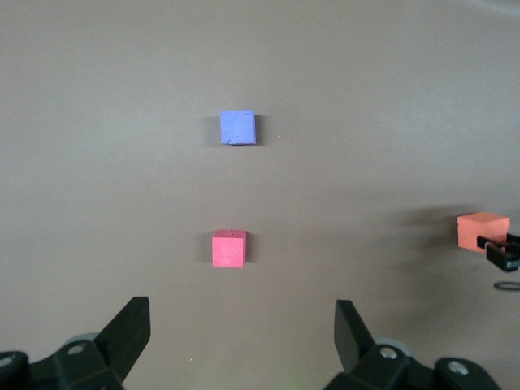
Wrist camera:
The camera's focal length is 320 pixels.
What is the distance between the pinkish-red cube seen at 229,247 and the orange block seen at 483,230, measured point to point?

Around 473 mm

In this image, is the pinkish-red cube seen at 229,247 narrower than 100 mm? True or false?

True

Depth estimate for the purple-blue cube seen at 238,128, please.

Around 577 mm

